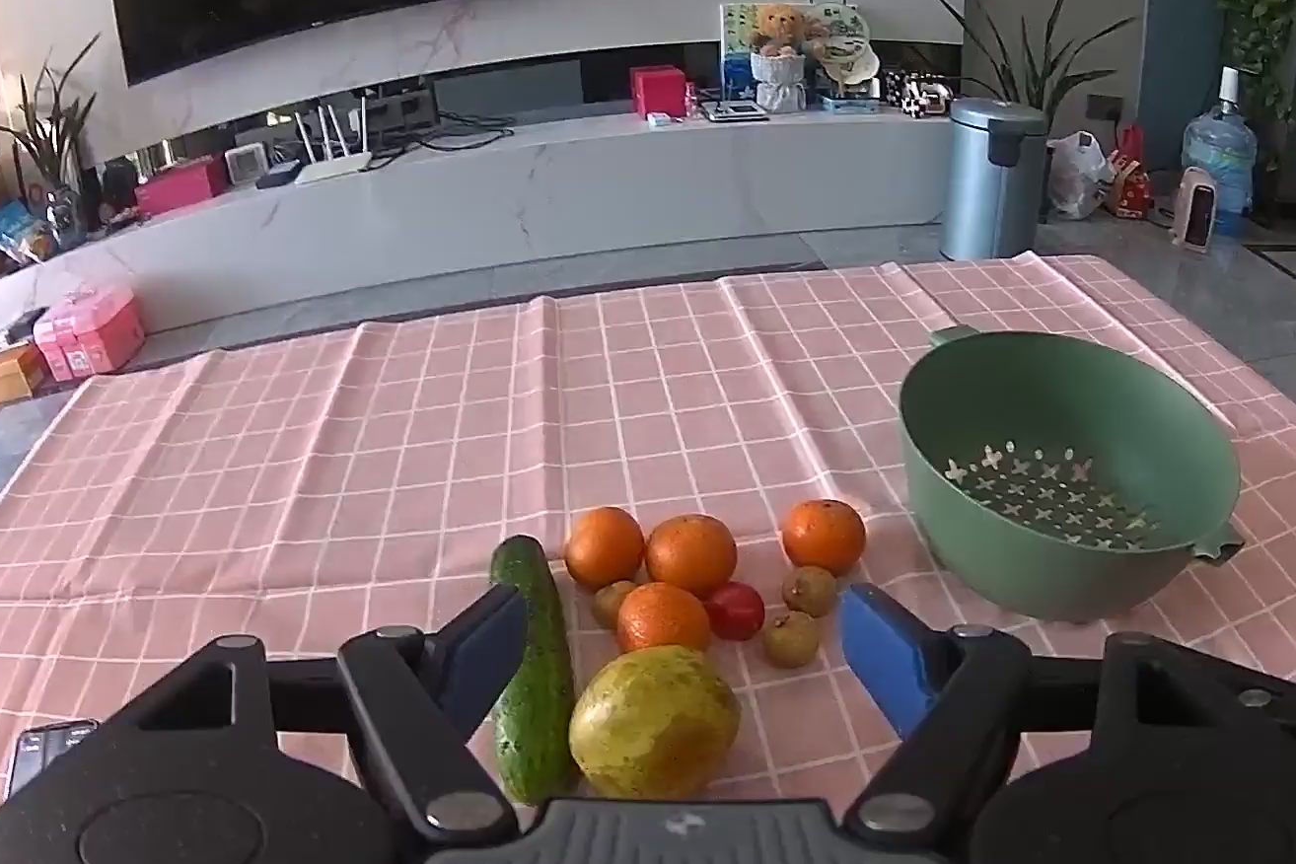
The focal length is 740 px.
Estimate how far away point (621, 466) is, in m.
0.464
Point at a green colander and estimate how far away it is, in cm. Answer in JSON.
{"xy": [1066, 471], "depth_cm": 42.9}
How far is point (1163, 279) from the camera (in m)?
1.635
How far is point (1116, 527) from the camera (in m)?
0.387
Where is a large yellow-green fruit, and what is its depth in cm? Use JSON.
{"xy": [656, 721], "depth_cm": 25.0}
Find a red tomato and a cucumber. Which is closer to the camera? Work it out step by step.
Red tomato: pixel (732, 606), depth ≈ 34.1 cm
Cucumber: pixel (535, 708), depth ≈ 28.2 cm
Depths: 28.2 < 34.1
Closer: cucumber
